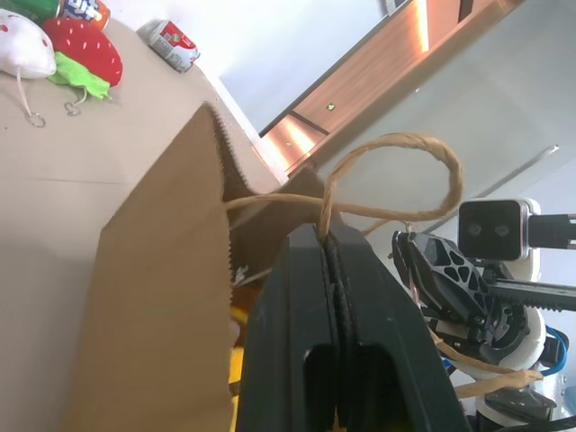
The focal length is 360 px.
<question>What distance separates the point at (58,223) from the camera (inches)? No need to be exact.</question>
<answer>11 inches</answer>
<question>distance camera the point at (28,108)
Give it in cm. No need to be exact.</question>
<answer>33 centimeters</answer>
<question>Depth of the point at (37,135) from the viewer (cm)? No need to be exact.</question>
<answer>32 centimeters</answer>
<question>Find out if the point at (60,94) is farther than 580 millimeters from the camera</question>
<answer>nope</answer>
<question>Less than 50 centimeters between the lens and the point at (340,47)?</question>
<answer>nope</answer>
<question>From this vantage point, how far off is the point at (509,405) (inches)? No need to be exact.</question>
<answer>11 inches</answer>
